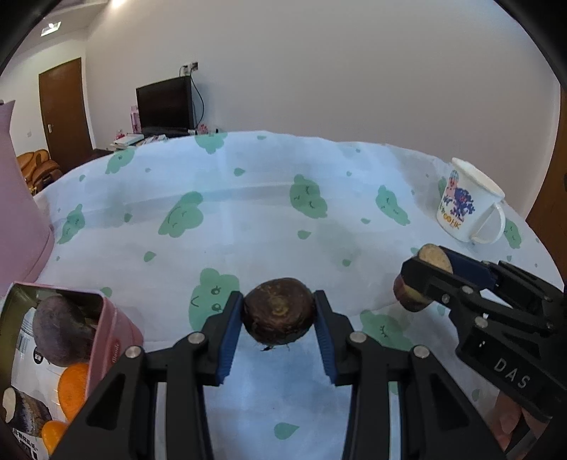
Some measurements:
Pixel [339, 236] appears at a camera distance of 21.6cm.
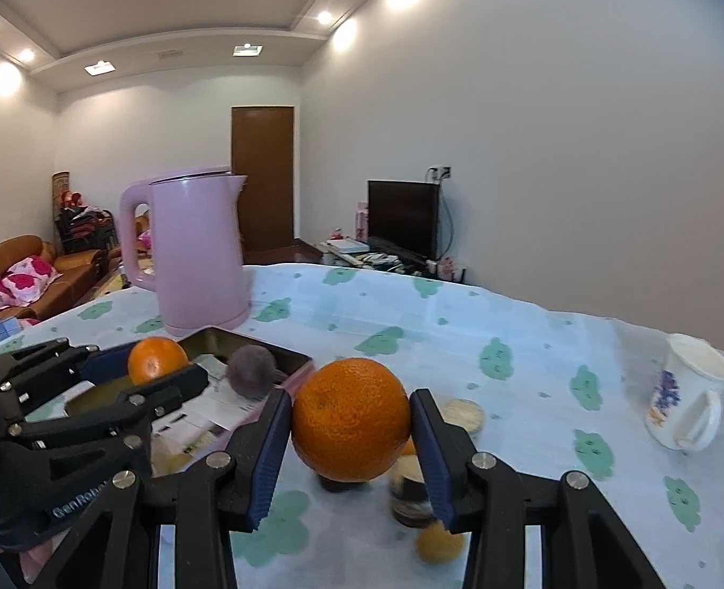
Pixel [317, 31] appears at a camera distance of 285.2cm.
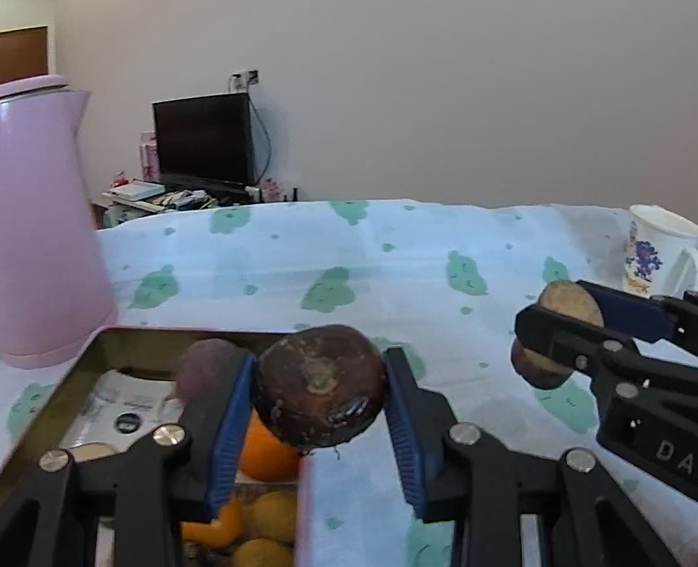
Pixel [106, 153] appears at a camera distance of 259.3cm.
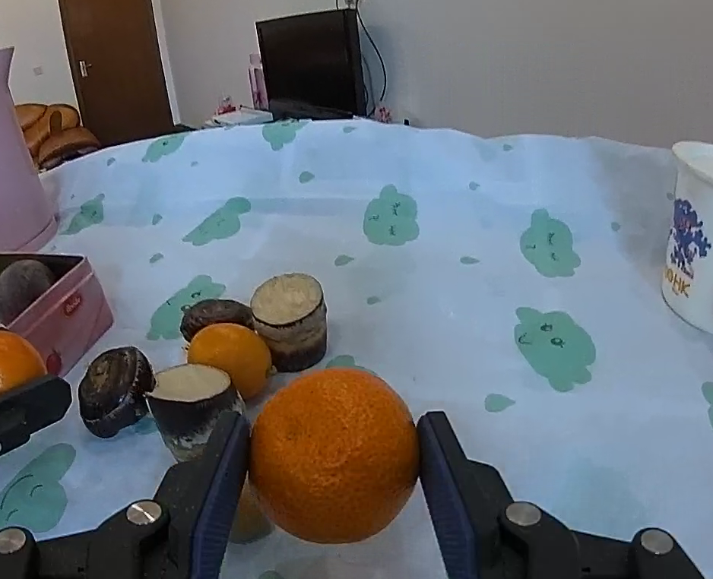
Pixel [554, 476] appears at a camera distance of 16.4cm.
